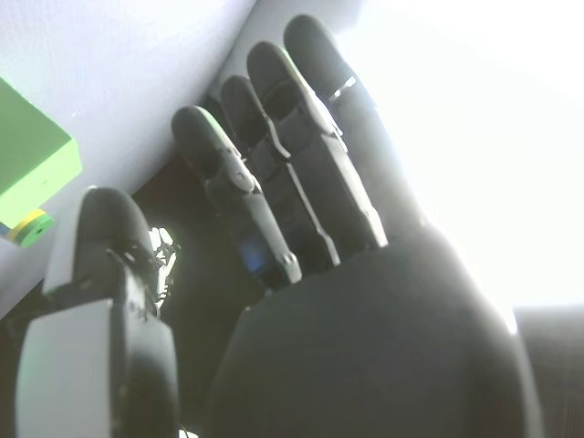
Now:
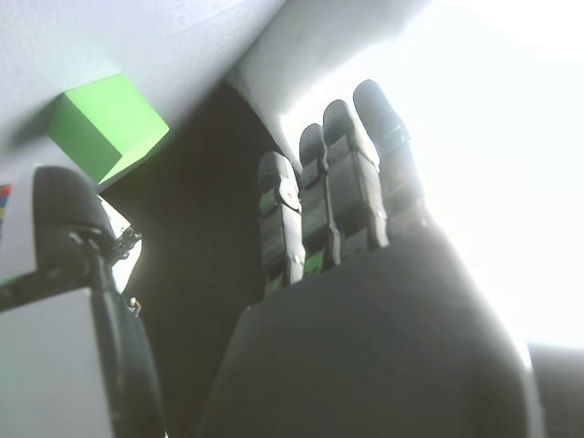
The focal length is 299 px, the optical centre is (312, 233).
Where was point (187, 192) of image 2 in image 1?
[186, 214]
